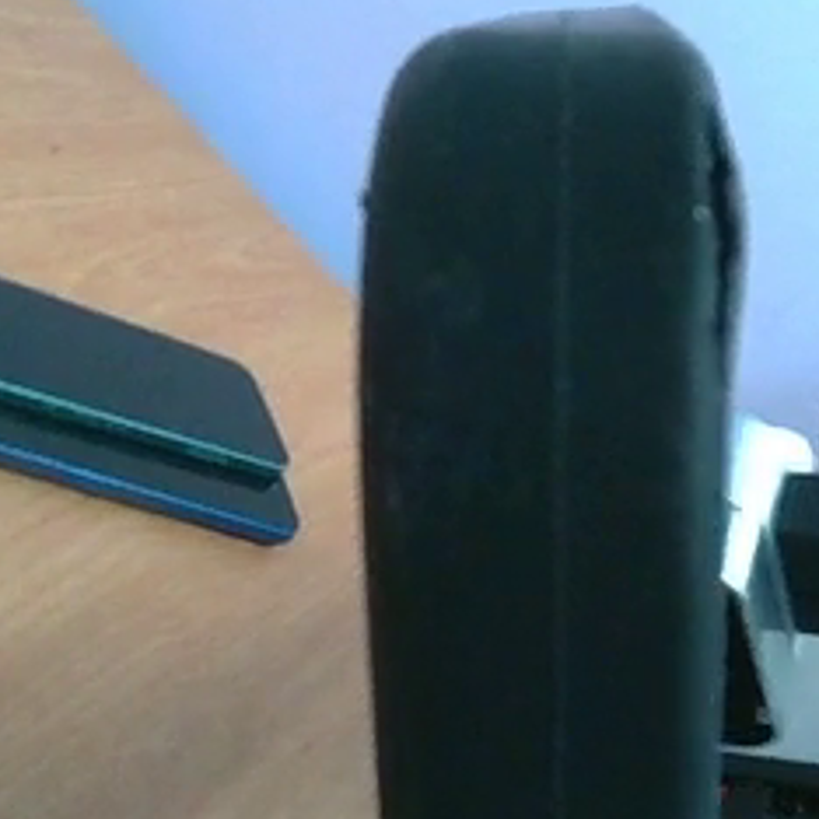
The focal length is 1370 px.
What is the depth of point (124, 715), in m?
0.444
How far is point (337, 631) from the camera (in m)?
0.552
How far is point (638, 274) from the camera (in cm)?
4.5
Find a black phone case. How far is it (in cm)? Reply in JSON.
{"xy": [551, 267], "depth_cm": 4.5}
